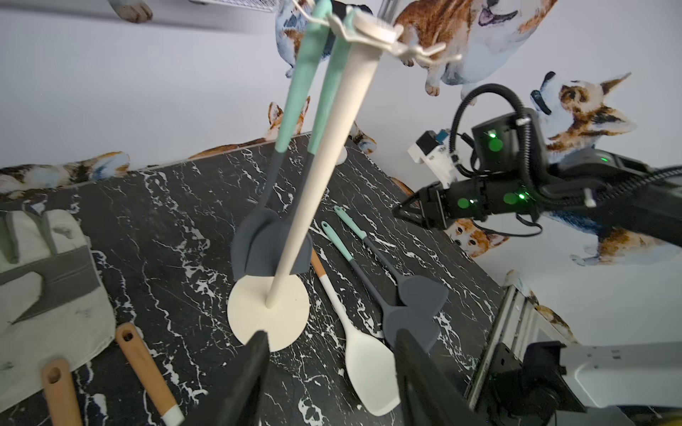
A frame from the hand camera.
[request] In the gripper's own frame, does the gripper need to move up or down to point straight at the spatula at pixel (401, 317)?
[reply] It's down.
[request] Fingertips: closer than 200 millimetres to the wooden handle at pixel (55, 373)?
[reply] no
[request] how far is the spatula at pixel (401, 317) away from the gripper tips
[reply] The gap is 43.9 centimetres.
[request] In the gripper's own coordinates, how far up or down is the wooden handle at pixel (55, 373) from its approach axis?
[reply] Go 20.0 centimetres down.
